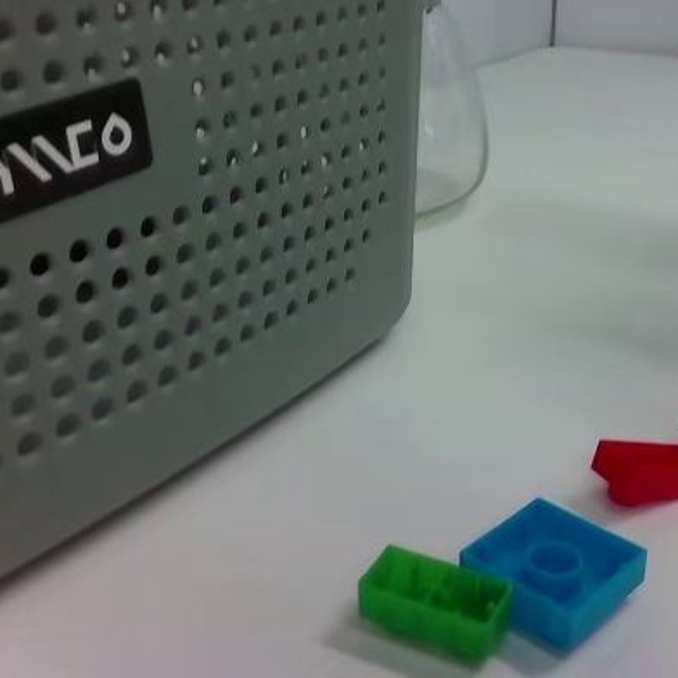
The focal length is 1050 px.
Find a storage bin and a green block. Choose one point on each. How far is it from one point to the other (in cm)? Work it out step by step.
Storage bin: at (121, 282), depth ≈ 25.4 cm
Green block: at (434, 601), depth ≈ 23.8 cm
Gap across the image ≈ 10.4 cm
Depth gap = 25.4 − 23.8 = 1.6 cm
Distance = √(gap across the image² + depth gap²) = √(10.4² + 1.6²) = 10.5 cm
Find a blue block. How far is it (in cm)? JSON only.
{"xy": [556, 568], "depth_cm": 24.8}
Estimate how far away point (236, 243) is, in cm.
28.5
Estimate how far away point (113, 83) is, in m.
0.239
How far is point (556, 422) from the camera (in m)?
0.329
